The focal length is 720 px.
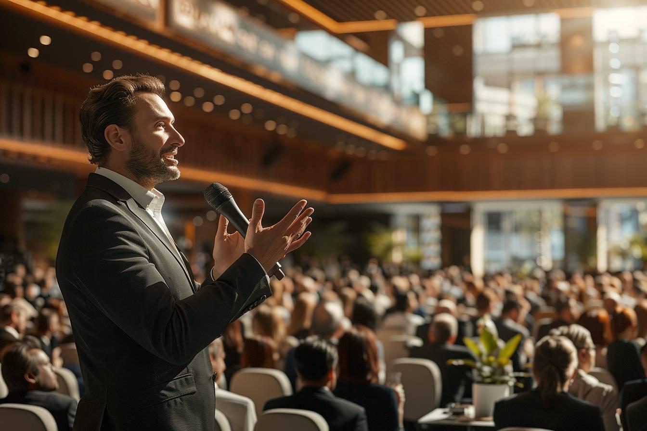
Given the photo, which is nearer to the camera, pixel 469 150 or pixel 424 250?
pixel 469 150

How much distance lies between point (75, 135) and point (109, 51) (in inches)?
184

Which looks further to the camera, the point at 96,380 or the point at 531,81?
the point at 531,81

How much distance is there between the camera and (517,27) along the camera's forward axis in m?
29.1

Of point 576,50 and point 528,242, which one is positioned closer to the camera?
point 576,50

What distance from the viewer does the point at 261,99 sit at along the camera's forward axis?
14.9 metres

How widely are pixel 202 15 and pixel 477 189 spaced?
16.6 m

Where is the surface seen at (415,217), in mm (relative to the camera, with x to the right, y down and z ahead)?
(4124, 97, 32531)

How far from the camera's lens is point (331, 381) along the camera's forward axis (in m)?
4.14

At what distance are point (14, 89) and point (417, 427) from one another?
36.5 feet

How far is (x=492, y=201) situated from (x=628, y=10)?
9.07 m

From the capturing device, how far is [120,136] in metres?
1.73

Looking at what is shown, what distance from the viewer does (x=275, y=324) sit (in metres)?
6.83

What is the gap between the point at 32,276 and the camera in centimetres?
1412

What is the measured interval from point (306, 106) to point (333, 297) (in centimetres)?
708

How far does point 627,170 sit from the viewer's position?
24.3 meters

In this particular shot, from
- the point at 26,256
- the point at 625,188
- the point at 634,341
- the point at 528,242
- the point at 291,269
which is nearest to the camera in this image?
the point at 634,341

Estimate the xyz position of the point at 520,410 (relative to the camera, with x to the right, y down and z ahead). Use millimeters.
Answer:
(1035, 1027, 3807)

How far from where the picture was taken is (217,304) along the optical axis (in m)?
1.53

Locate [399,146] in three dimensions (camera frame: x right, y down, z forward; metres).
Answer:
(2.50, -2.26, 23.88)

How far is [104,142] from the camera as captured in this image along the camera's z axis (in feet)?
5.78

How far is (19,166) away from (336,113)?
695 centimetres

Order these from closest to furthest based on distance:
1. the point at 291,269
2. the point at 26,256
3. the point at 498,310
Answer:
1. the point at 498,310
2. the point at 26,256
3. the point at 291,269
